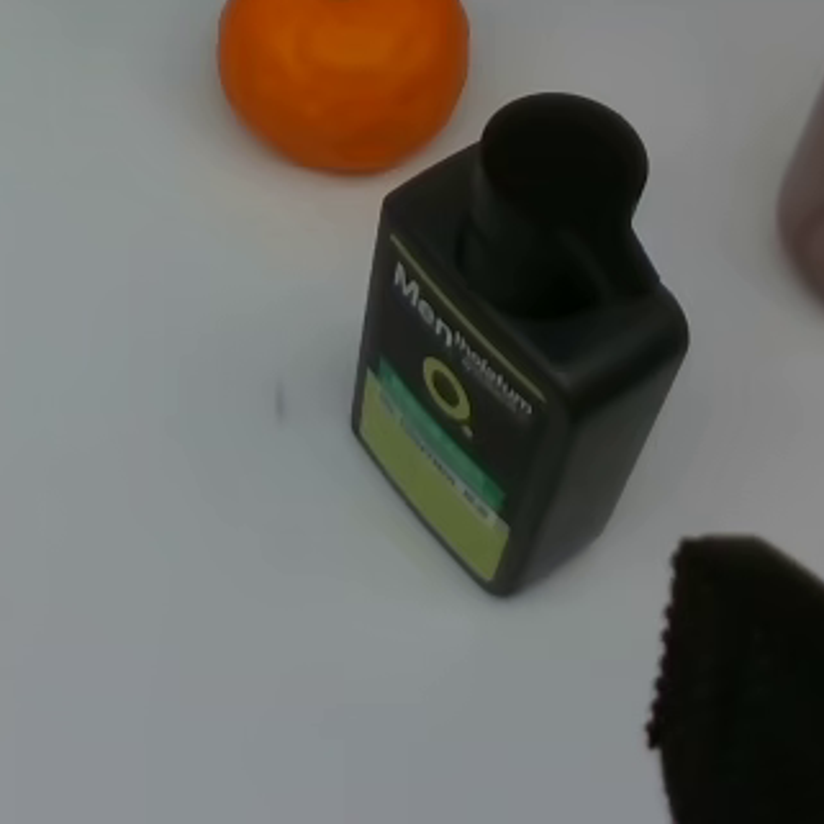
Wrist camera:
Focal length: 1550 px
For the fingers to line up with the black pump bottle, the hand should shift 6.4 cm to the right.
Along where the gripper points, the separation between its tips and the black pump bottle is 17.7 cm.
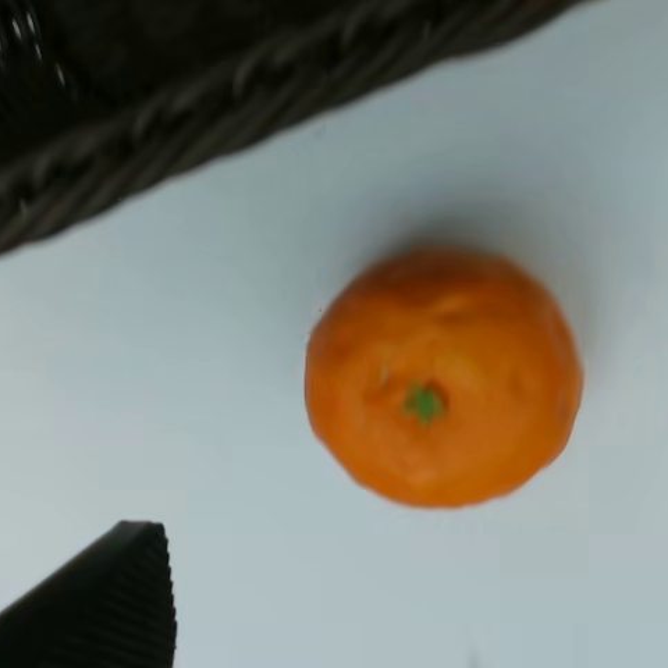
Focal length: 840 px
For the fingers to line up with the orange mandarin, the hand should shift 0.3 cm to the right.
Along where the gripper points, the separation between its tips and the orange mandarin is 8.1 cm.
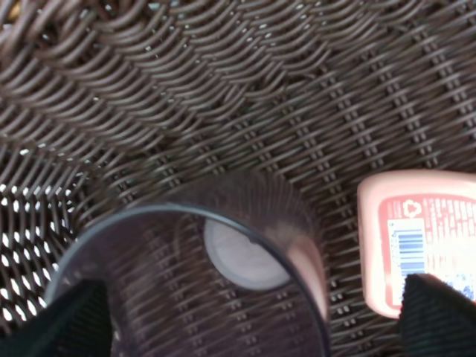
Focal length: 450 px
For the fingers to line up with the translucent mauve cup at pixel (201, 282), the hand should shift 2.1 cm to the left.
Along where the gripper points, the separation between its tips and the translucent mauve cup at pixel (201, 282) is 7.1 cm.
